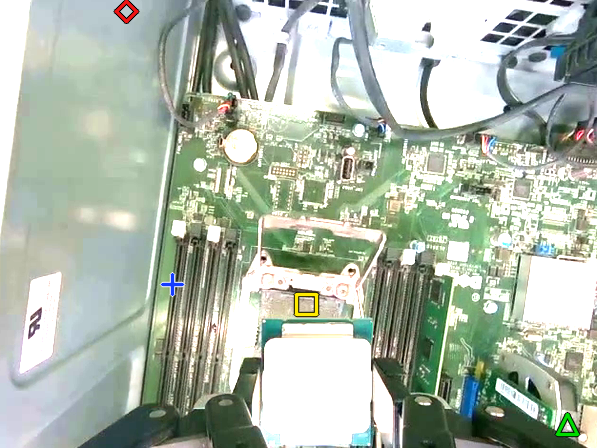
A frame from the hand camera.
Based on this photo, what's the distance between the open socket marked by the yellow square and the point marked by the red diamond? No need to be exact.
Approximately 18 centimeters.
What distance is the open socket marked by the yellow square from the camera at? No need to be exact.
Looks like 23 centimeters.
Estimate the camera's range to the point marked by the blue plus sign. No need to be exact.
Its depth is about 23 centimeters.
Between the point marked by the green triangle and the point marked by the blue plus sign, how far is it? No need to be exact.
It's about 22 centimeters.
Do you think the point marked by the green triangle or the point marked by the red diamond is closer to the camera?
Should be the point marked by the red diamond.
